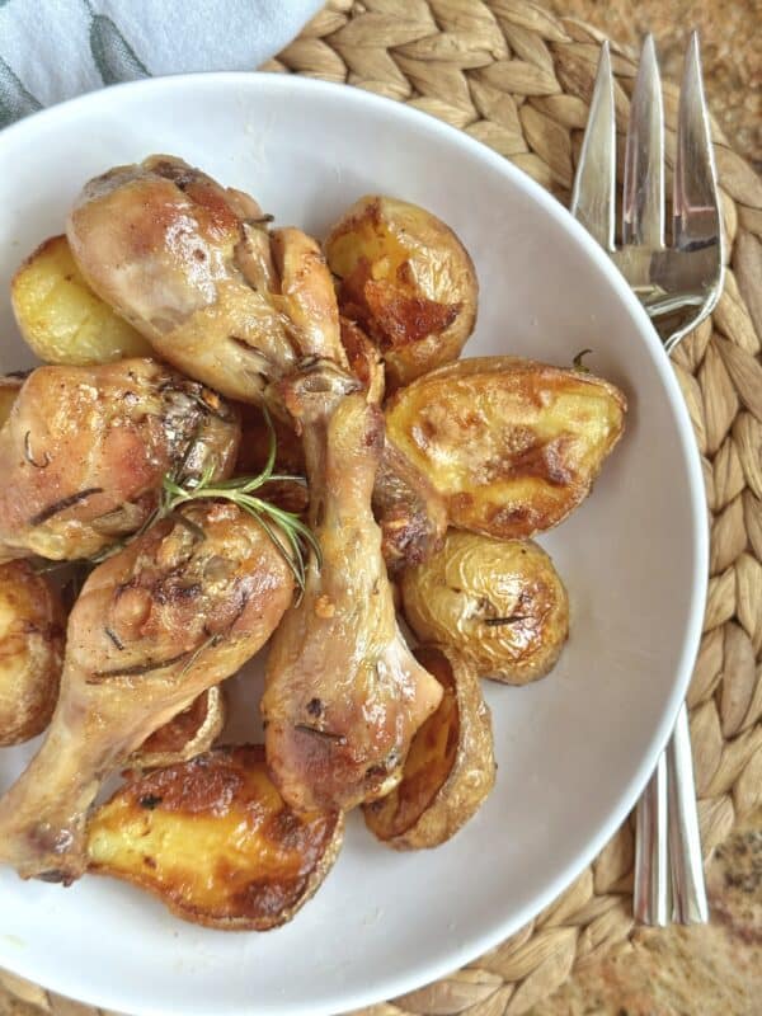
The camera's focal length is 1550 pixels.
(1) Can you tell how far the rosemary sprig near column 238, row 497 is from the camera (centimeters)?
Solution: Roughly 30.3 centimeters.
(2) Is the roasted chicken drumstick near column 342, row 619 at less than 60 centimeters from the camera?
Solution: Yes.
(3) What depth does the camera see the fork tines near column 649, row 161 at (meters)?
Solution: Roughly 0.361 meters.
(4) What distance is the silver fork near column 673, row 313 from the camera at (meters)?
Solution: Roughly 0.364 meters.
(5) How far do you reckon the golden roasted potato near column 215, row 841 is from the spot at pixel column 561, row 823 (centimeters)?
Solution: Roughly 7.8 centimeters.
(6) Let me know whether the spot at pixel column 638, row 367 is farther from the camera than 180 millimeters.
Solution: Yes.
